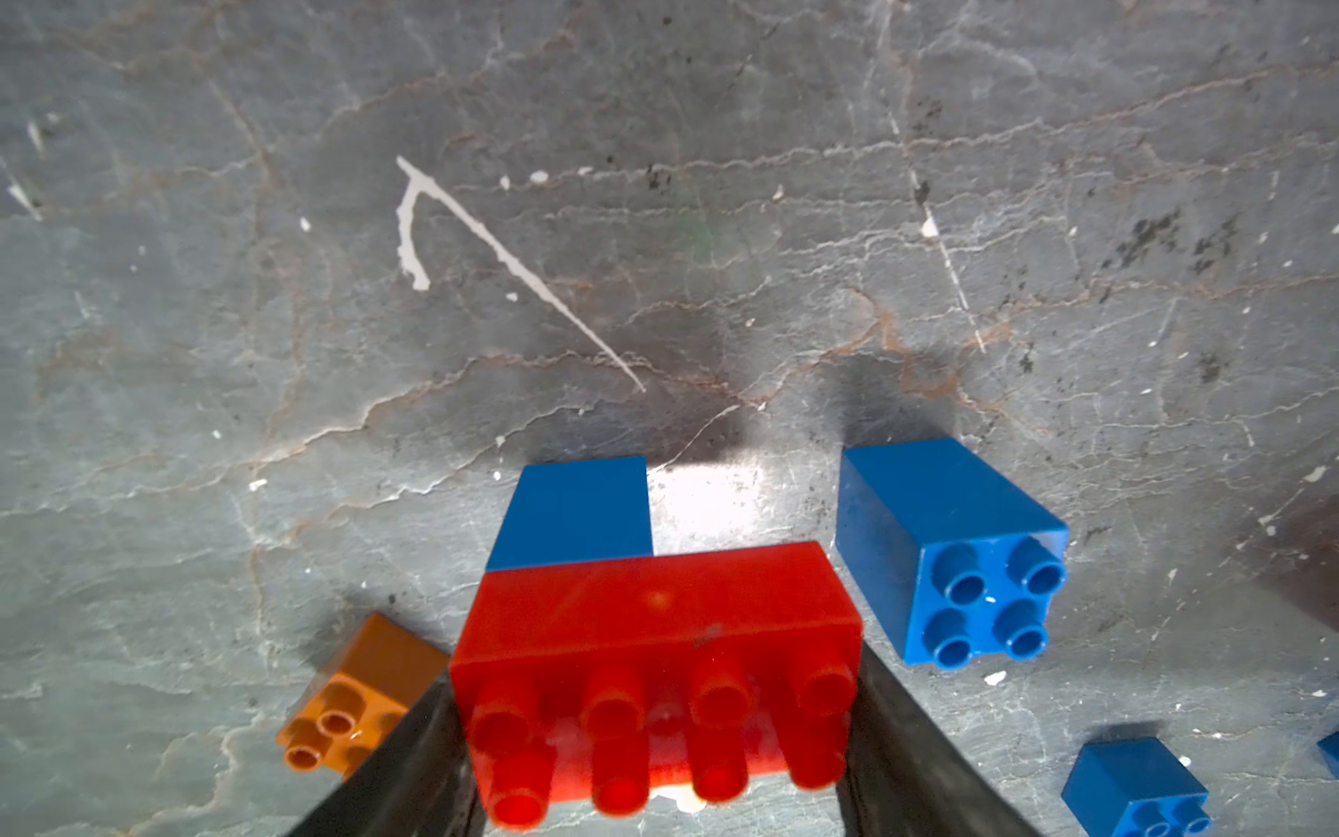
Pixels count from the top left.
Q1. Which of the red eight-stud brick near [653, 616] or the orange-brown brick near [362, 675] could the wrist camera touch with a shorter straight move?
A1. the red eight-stud brick

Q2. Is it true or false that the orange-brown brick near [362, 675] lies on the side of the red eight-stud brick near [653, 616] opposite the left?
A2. false

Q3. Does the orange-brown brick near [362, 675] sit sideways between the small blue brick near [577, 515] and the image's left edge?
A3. yes

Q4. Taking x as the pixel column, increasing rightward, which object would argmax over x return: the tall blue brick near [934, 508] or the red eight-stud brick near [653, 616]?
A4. the tall blue brick

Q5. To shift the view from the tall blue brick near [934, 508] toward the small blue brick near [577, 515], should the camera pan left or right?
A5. left

